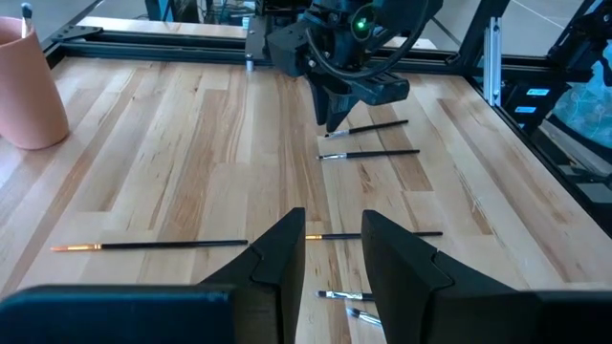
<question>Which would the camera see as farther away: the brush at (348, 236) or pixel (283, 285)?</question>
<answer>Ranking the brush at (348, 236) and pixel (283, 285) by depth, the farther comes out as the brush at (348, 236).</answer>
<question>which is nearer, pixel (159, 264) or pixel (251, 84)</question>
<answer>In the depth comparison of pixel (159, 264) and pixel (251, 84), the closer one is pixel (159, 264).</answer>
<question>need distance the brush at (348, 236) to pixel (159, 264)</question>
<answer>Straight-line distance, the brush at (348, 236) to pixel (159, 264): 7.0 inches.</answer>
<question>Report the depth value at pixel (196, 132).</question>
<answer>The estimated depth of pixel (196, 132) from the camera is 16.1 inches.</answer>
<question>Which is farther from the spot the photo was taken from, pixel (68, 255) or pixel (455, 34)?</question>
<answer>Ranking pixel (68, 255) and pixel (455, 34) by depth, the farther comes out as pixel (455, 34).</answer>
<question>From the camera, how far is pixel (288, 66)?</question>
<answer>Pixel (288, 66) lies at roughly 12.0 inches from the camera.</answer>
